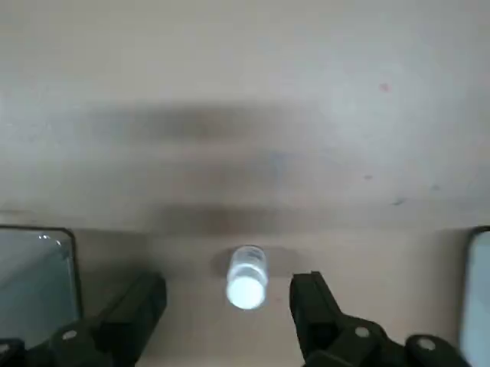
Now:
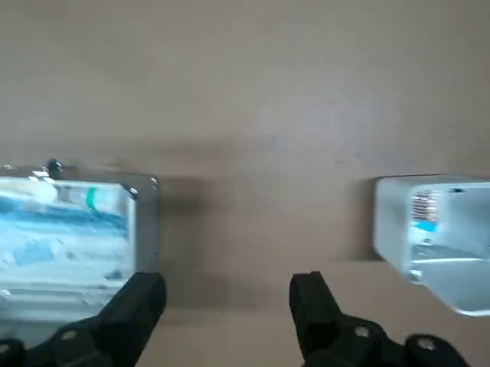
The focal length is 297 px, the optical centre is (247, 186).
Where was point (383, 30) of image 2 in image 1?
out of view
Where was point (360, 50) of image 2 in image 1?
out of view
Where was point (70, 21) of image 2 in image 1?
out of view
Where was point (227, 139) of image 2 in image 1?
[182, 164]
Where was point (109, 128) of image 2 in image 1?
out of view
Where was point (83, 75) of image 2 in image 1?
out of view
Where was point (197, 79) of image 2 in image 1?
[117, 55]
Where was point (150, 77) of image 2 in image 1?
[33, 55]
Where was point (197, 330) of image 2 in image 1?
out of view
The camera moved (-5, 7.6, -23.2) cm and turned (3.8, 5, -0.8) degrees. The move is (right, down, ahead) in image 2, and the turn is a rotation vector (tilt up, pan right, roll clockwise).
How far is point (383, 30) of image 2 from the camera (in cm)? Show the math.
Match in image 1: out of view, so can't triangulate
Depth by eye ≈ 47.9 cm
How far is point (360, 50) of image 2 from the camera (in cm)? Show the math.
Match in image 1: out of view, so can't triangulate
Depth by eye ≈ 48.3 cm
